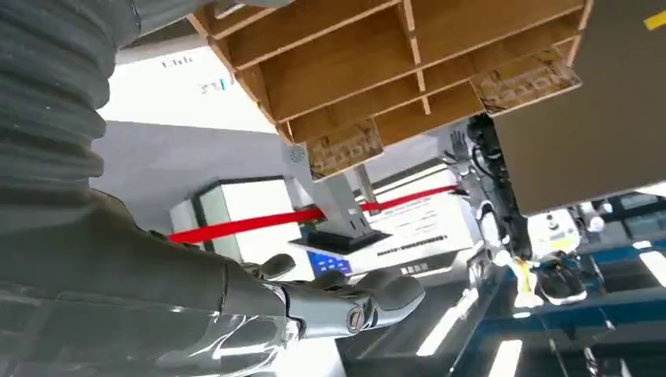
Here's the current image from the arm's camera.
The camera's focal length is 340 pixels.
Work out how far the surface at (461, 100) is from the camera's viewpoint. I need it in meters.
Roughly 0.261m from the viewpoint.
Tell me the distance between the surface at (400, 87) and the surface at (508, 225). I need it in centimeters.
approx 207.4cm
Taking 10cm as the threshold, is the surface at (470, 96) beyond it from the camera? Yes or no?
yes
